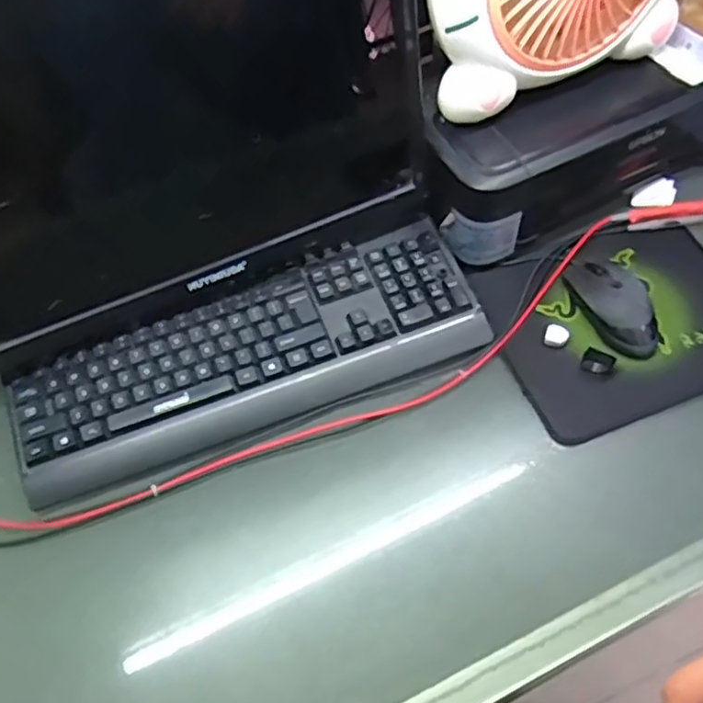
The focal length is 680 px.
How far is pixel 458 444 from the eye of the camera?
1.980 ft

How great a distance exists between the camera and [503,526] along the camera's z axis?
0.565 m

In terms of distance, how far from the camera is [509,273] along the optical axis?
2.275 ft

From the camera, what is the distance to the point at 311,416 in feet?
2.035

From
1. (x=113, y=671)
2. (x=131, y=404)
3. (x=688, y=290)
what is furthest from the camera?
(x=688, y=290)

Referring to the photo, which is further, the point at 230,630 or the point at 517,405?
the point at 517,405

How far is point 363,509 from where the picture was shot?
1.904ft

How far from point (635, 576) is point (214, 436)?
0.370 metres

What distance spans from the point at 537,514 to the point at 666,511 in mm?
107

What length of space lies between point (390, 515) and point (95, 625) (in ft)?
0.837

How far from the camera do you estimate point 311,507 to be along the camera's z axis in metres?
0.576

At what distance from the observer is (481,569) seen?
55.0 cm

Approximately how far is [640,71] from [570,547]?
463 millimetres

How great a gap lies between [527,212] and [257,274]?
269 mm

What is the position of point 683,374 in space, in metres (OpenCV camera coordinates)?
(0.305, 0.021, 0.622)

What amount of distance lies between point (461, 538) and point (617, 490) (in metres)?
0.142

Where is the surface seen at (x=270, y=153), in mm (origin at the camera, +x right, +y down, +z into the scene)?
(-109, -268, 927)

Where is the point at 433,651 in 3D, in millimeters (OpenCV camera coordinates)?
(62, 228, 512)

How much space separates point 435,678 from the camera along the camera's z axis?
50.2cm

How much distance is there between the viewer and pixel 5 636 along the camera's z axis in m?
0.546

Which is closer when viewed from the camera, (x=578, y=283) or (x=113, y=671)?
(x=113, y=671)

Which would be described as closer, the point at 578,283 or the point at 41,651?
the point at 41,651

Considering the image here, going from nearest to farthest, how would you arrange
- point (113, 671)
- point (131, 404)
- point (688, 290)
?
point (113, 671) < point (131, 404) < point (688, 290)
